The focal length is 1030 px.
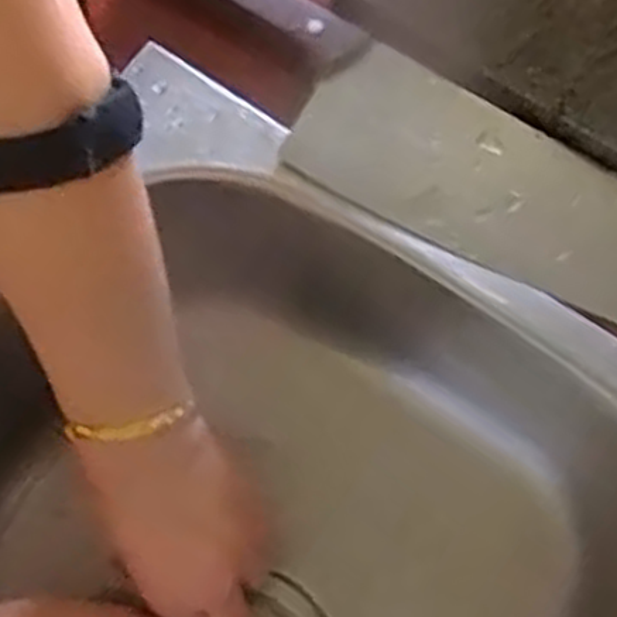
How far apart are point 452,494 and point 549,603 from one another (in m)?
0.075

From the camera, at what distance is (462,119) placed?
46.5cm

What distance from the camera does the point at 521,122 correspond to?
46.6cm

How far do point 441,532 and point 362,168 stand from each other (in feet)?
0.728

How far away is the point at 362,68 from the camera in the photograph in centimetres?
46.7

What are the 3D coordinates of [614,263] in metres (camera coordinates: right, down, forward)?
(0.137, -0.020, 0.451)

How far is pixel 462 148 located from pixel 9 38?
0.222 meters

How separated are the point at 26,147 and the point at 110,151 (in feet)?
0.086

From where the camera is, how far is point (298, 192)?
460 millimetres

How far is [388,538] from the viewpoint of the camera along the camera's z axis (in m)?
0.581

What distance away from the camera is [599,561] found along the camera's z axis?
1.763 feet

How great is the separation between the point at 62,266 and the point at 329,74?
164mm

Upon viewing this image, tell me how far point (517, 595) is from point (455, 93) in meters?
0.270

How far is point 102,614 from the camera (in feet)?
1.622

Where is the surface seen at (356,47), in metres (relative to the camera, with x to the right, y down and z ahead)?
(0.022, -0.121, 0.468)

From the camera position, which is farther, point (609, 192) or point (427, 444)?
point (427, 444)

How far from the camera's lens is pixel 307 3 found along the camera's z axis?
470 mm

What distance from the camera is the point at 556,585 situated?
1.795ft

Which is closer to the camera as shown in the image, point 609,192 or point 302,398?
point 609,192

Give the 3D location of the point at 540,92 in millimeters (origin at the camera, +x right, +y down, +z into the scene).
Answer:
(106, -99, 459)
